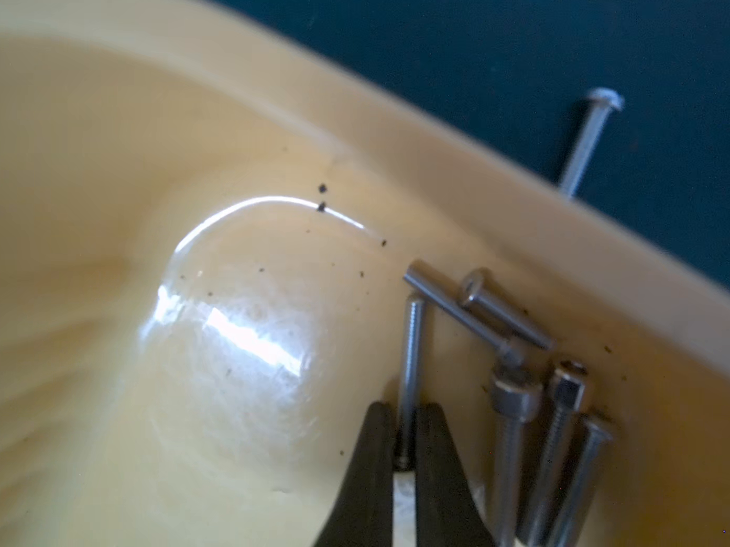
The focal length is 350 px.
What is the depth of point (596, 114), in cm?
8.8
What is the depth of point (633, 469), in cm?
9.0
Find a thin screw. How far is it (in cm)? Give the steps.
Pixel: (415, 301)
Edge pixels: (403, 470), (417, 294)
Apparent span = √((417 − 403)² + (470 − 294)²) = 177 px
Physical span ≈ 4.3 cm
Depth = focal length × physical span ÷ apparent span = 350 × 4.3 ÷ 177 = 8.5 cm
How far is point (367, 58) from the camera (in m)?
0.092
